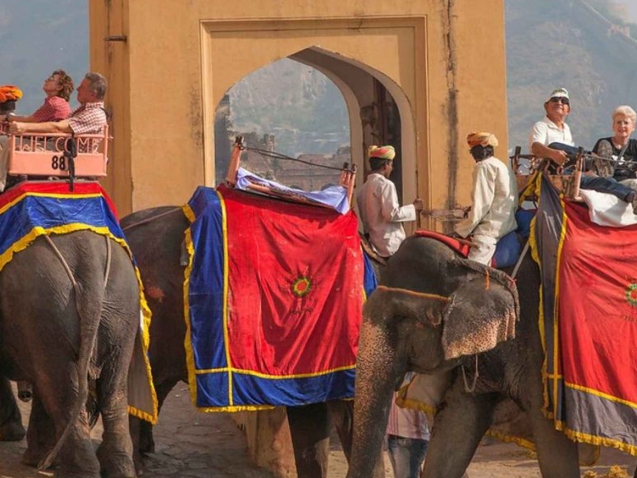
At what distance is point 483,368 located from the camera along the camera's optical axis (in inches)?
629

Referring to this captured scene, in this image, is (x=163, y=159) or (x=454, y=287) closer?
(x=454, y=287)

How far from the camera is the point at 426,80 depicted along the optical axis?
3051 centimetres

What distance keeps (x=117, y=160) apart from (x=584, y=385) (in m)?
15.3

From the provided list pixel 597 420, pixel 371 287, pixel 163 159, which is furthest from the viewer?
pixel 163 159

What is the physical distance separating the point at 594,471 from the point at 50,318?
6.43 metres

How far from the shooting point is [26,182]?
659 inches

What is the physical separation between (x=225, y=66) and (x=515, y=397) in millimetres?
14435

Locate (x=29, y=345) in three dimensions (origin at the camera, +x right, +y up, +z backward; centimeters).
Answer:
(-142, -52, -1641)

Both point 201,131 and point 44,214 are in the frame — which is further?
point 201,131

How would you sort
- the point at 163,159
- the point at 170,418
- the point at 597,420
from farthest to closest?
the point at 163,159, the point at 170,418, the point at 597,420

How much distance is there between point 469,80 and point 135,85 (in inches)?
125

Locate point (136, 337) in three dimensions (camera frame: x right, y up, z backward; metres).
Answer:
(-0.93, -0.51, -17.13)

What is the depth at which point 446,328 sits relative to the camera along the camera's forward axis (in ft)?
50.8

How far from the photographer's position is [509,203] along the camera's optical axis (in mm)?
16025

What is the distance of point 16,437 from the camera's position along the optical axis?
18509 mm

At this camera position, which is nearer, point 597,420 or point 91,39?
point 597,420

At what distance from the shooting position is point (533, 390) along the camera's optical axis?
52.1ft

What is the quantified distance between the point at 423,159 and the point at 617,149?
1177 cm

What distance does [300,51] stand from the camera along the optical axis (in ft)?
102

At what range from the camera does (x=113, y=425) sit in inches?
659

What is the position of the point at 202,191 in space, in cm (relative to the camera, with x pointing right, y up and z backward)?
(-63, 26, -1816)

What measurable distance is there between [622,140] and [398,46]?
1177 centimetres
